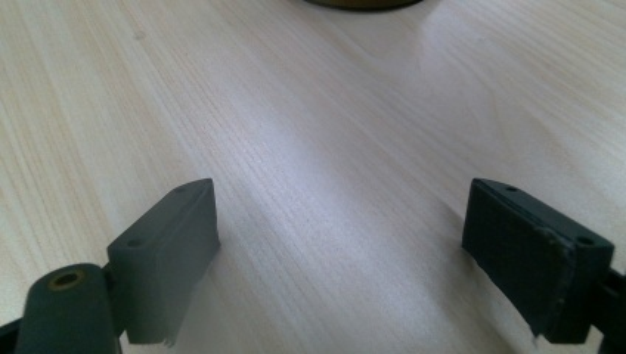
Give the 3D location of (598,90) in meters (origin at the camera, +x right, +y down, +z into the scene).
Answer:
(0.121, -0.036, 0.135)

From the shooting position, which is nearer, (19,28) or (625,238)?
(625,238)

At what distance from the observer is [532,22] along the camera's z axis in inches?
6.15

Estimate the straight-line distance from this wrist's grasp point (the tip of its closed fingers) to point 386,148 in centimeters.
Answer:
2.7

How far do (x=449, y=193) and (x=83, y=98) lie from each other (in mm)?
152

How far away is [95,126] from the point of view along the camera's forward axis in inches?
5.03

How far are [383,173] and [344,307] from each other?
0.048 metres

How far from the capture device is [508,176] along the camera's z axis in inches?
4.56

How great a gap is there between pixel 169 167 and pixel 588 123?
0.164m

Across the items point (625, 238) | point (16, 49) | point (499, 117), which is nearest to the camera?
point (625, 238)

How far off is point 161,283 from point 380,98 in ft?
0.348

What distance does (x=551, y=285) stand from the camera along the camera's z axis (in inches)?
2.45

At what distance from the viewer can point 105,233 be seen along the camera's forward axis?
0.107 m

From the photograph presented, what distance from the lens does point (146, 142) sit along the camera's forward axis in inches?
4.87

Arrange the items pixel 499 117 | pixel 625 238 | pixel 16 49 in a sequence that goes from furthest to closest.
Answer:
pixel 16 49, pixel 499 117, pixel 625 238

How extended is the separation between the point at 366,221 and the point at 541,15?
0.144 m

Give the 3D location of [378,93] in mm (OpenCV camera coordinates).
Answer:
(28, -35, 135)

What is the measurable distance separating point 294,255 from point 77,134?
3.91 inches

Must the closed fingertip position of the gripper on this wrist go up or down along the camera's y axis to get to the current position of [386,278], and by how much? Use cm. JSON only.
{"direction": "down", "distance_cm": 2.5}

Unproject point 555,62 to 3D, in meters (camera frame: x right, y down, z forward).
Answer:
(0.109, -0.051, 0.143)

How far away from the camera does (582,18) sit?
157 millimetres

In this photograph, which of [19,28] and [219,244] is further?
[19,28]

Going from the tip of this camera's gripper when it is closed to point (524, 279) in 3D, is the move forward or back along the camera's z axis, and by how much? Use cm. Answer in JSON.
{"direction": "back", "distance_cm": 4.3}

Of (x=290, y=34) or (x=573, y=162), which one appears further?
(x=290, y=34)

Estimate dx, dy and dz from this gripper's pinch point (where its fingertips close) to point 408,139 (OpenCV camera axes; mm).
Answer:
(28, -21, 11)

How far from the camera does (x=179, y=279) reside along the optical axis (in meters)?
0.069

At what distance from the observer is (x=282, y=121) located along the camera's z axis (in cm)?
12.8
